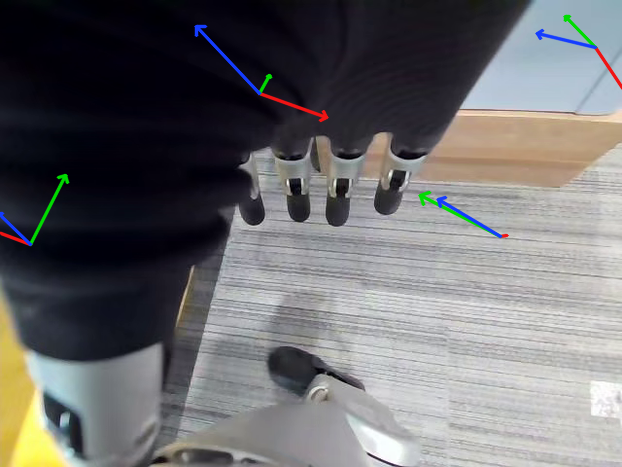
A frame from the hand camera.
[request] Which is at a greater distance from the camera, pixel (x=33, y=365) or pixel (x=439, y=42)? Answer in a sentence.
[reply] Pixel (x=33, y=365) sits farther back.
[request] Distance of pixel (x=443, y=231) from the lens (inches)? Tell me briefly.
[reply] Maybe 26.6 inches.
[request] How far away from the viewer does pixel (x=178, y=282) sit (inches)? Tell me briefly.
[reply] Depth: 3.4 inches.
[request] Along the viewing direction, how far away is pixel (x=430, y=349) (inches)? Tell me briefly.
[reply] Around 23.4 inches.
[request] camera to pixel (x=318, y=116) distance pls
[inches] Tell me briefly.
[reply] Roughly 2.9 inches from the viewpoint.
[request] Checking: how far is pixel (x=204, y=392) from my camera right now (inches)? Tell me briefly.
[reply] Somewhere near 23.2 inches.
